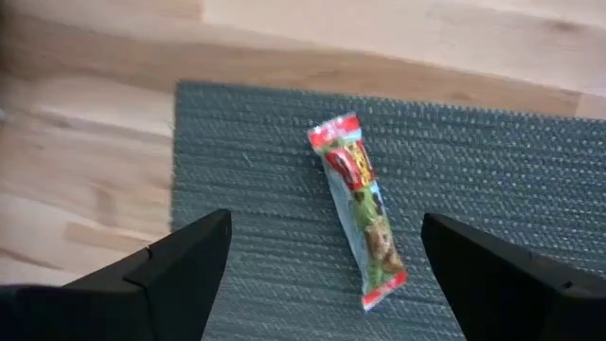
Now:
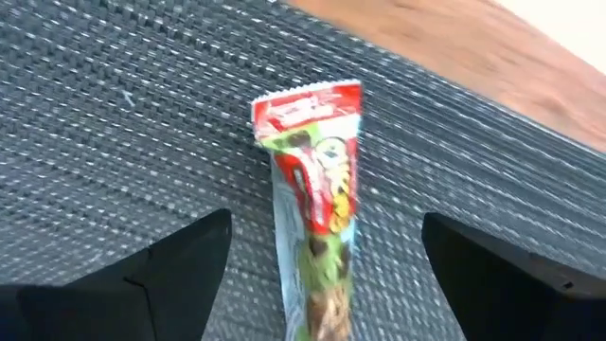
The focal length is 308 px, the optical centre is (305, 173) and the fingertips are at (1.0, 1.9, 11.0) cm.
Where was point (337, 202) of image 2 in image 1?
[362, 171]
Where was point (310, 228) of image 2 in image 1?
[352, 188]
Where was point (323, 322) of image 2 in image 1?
[378, 247]
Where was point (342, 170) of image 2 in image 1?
[359, 155]
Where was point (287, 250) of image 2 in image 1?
[345, 214]
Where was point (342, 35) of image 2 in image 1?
[340, 97]
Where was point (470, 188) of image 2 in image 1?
[438, 151]
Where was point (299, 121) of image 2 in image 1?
[332, 137]
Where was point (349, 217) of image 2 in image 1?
[372, 178]
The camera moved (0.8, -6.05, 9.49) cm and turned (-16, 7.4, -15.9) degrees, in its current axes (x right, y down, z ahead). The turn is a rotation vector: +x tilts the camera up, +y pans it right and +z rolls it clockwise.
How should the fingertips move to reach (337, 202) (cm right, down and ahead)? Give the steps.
In image 1: (362, 171)
Lens distortion: small
Without the rotation = (362, 171) rotated by (16, -7.4, 15.9) degrees = (334, 95)
Shift in y = 95 - 202 = -107 px
Pixels from centre = 95 - 173 = -78 px
Depth = (focal length × move down - pixels from centre × move ahead) / shift = (308 × (-6.05) - (-78) × 9.49) / (-107) = (-1863.4 - (-740.22)) / (-107) = -1123.18 / (-107) = 10.5 cm
Right of the camera = (x - centre x) × depth / focal length = (337 - 305) × 10.5 / 308 = 1.1 cm
Down from the camera = (y - centre y) × depth / focal length = (202 - 173) × 10.5 / 308 = 1.0 cm
From the fingertips = (right, down, depth) - fingertips = (1.1, 1.0, 10.5) - (1.0, 1.9, 11.0) = (0.1, -0.9, -0.5) cm
If I closed now, would that point be between the fingertips? yes
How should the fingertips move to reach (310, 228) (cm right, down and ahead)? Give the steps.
In image 1: (352, 188)
Lens distortion: small
Without the rotation = (352, 188) rotated by (16, -7.4, 15.9) degrees = (319, 109)
Shift in y = 109 - 228 = -119 px
Pixels from centre = 109 - 173 = -64 px
Depth = (focal length × move down - pixels from centre × move ahead) / shift = (308 × (-6.05) - (-64) × 9.49) / (-119) = (-1863.4 - (-607.36)) / (-119) = -1256.04 / (-119) = 10.6 cm
Right of the camera = (x - centre x) × depth / focal length = (310 - 305) × 10.6 / 308 = 0.2 cm
Down from the camera = (y - centre y) × depth / focal length = (228 - 173) × 10.6 / 308 = 1.9 cm
From the fingertips = (right, down, depth) - fingertips = (0.2, 1.9, 10.6) - (1.0, 1.9, 11.0) = (-0.8, 0.0, -0.4) cm
If I closed now, would that point be between the fingertips? yes
